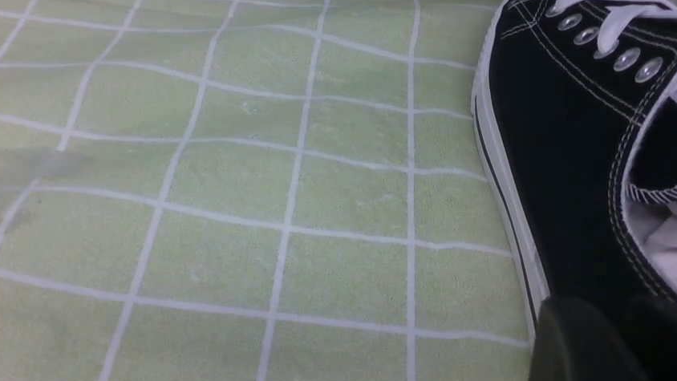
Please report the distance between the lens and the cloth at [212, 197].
28.5 centimeters.
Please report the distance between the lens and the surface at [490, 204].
29.8 centimeters.
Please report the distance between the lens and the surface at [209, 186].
28.9 centimeters.
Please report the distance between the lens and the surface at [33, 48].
34.6 centimeters.
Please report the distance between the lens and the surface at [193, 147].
30.4 centimeters.
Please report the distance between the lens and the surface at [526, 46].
30.3 centimeters.
